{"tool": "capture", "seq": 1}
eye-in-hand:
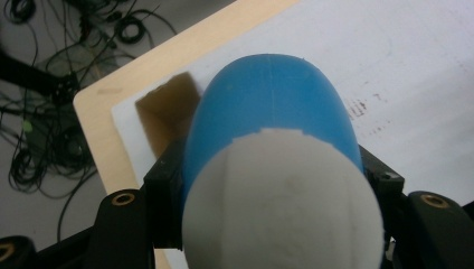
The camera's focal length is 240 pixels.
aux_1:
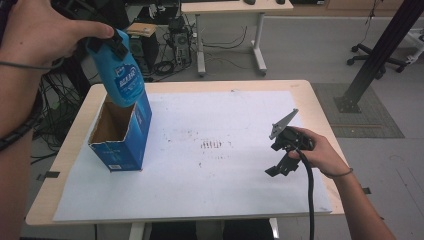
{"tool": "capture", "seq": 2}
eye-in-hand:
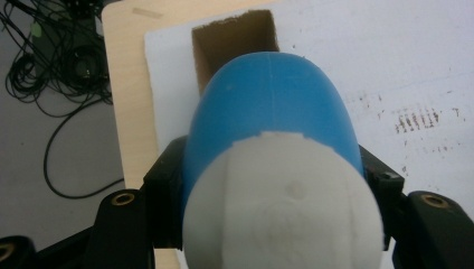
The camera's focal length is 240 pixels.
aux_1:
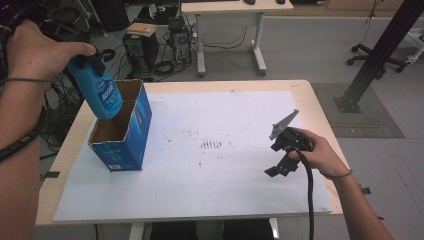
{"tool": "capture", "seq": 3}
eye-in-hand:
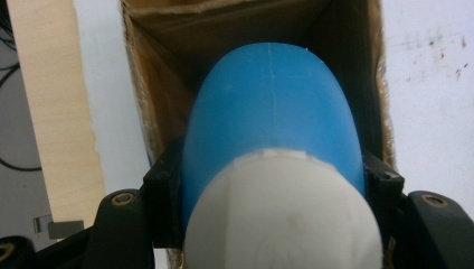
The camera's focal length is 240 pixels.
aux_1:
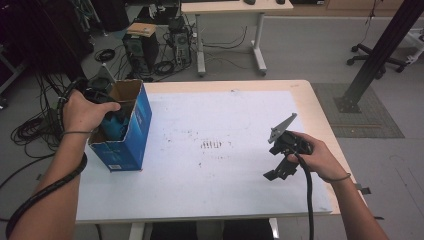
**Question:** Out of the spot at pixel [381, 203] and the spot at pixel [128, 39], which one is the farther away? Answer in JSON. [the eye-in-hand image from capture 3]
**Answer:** {"answer": "spot at pixel [128, 39]"}

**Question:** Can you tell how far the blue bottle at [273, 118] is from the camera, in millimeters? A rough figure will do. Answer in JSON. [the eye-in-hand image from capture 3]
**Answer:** {"answer_mm": 70}

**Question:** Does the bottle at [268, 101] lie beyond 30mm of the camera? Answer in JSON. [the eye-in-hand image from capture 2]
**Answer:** {"answer": true}

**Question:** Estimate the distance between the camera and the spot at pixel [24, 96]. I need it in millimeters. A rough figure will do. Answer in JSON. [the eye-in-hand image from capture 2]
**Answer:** {"answer_mm": 1232}

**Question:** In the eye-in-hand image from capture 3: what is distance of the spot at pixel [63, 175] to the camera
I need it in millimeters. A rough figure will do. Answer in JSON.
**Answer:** {"answer_mm": 289}

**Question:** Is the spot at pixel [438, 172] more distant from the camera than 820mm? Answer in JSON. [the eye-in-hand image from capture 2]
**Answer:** {"answer": false}

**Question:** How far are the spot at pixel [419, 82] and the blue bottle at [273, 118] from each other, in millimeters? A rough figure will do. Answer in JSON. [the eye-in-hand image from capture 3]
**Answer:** {"answer_mm": 258}

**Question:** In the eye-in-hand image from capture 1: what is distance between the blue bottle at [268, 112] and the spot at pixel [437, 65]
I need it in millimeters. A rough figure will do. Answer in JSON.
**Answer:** {"answer_mm": 572}

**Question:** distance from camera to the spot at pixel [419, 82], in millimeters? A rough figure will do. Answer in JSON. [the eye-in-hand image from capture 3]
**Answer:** {"answer_mm": 250}

